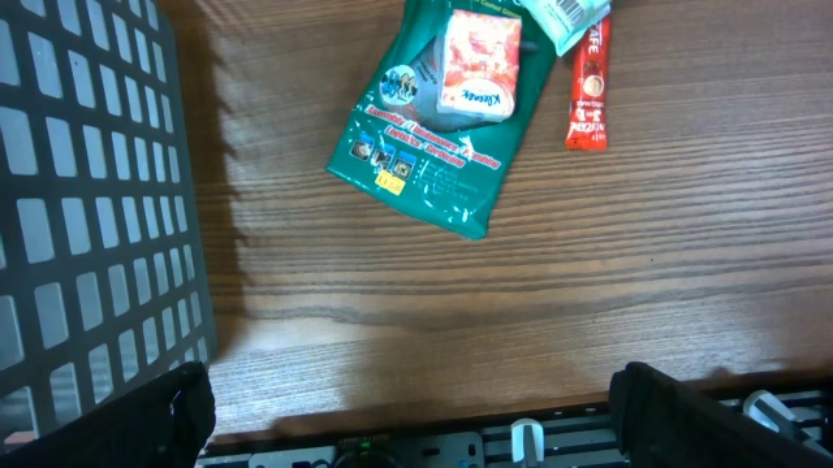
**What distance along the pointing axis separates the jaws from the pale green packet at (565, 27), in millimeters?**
Approx. 278 millimeters

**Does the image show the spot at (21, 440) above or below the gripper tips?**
Below

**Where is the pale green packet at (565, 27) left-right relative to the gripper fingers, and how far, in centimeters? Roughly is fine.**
Right 11 centimeters

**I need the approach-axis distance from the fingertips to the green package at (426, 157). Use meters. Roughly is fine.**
Approx. 0.26 meters

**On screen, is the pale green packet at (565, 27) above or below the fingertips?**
Above

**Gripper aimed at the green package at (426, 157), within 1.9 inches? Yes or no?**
Yes

